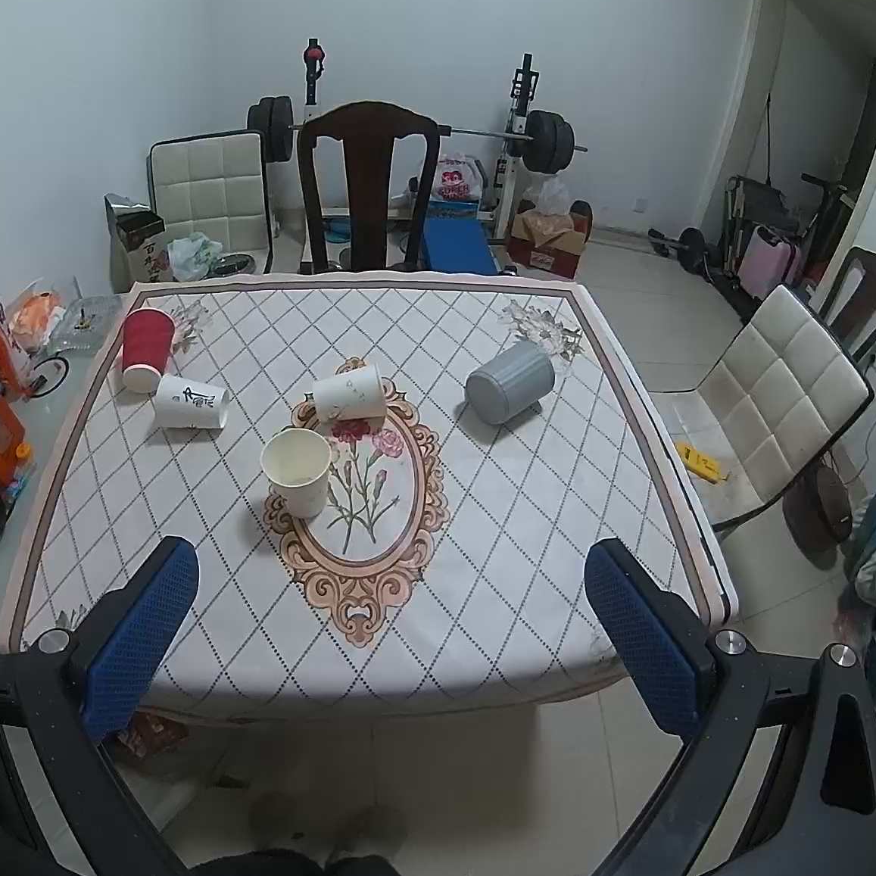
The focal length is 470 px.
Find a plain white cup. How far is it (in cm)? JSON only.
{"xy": [294, 459], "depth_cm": 49.8}
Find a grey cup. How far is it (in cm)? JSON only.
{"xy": [517, 376], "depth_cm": 59.3}
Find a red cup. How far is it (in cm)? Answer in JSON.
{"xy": [148, 328], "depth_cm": 63.5}
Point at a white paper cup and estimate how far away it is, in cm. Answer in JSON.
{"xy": [181, 400], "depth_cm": 55.8}
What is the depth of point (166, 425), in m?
0.574
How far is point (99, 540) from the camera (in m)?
0.477
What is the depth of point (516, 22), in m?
1.685
